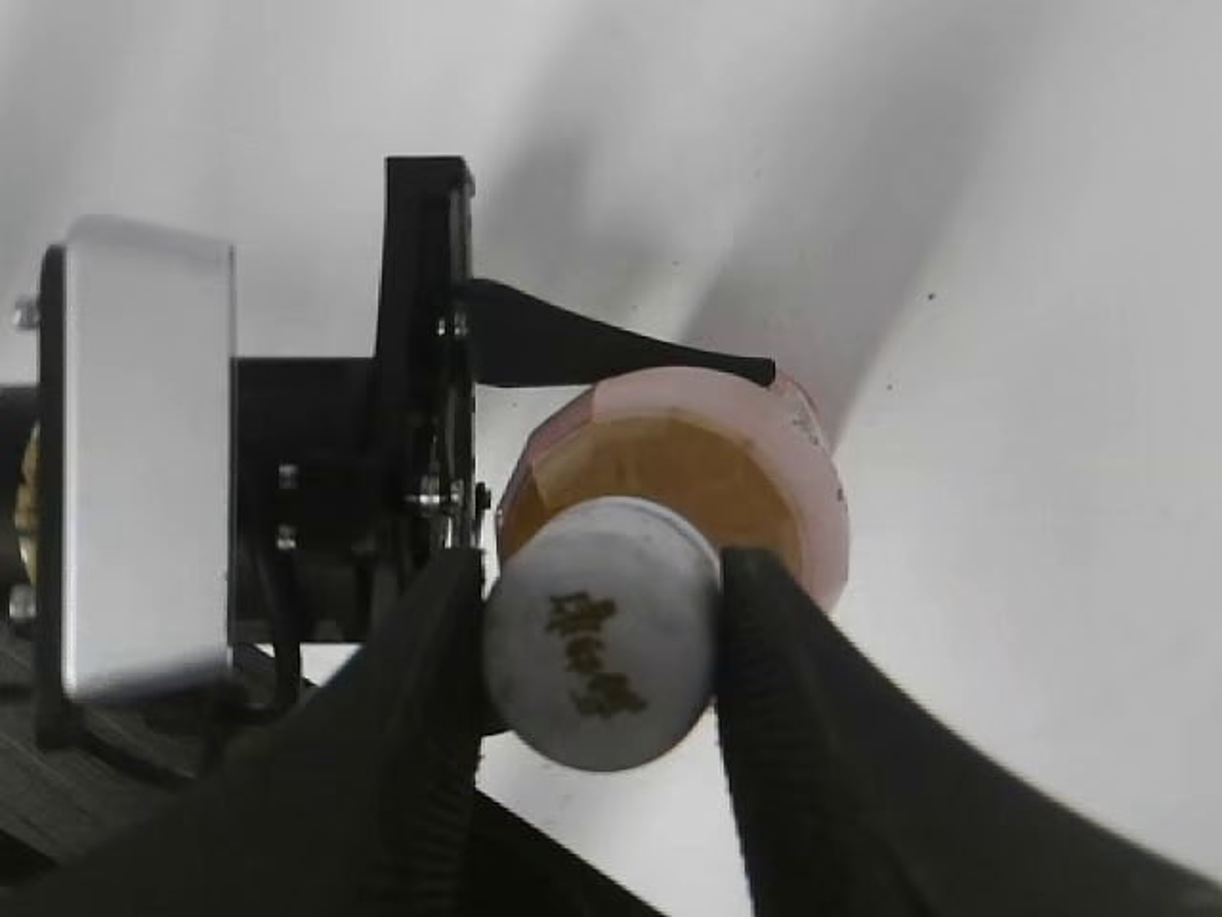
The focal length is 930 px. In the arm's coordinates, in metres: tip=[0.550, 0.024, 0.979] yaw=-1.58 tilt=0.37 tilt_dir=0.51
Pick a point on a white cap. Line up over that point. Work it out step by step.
White cap: pixel (602, 635)
Going straight down, the gripper lands at: (606, 620)
Offset right in the image ~ 0.002 m
Offset up in the image ~ 0.003 m
Image right, in the arm's axes = (cos(yaw), sin(yaw)) = (cos(-1.58), sin(-1.58)) = (-0.009, -1.000)
Image up, in the arm's axes = (-sin(yaw), cos(yaw)) = (1.000, -0.009)
Move = offset right * image right + offset up * image up = 0.002 * (-0.009, -1.000) + 0.003 * (1.000, -0.009) = (0.003, -0.002) m
Target = tip + move = (0.550, 0.024) + (0.003, -0.002) = (0.553, 0.022) m
Length of the move = sqrt(0.003**2 + (-0.002)**2) = 0.004 m
Lined up before moving (within 0.02 m)? 0.004 < 0.02, so yes
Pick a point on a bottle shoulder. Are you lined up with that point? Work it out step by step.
Bottle shoulder: pixel (762, 470)
Going straight down, the gripper lands at: (606, 620)
Offset right in the image ~ 0.019 m
Offset up in the image ~ 0.015 m
Image right, in the arm's axes = (cos(yaw), sin(yaw)) = (cos(-1.58), sin(-1.58)) = (-0.009, -1.000)
Image up, in the arm's axes = (-sin(yaw), cos(yaw)) = (1.000, -0.009)
Move = offset right * image right + offset up * image up = 0.019 * (-0.009, -1.000) + 0.015 * (1.000, -0.009) = (0.015, -0.019) m
Target = tip + move = (0.550, 0.024) + (0.015, -0.019) = (0.565, 0.005) m
Length of the move = sqrt(0.015**2 + (-0.019)**2) = 0.024 m
Lined up (within 0.02 m)? 0.024 >= 0.02, so no
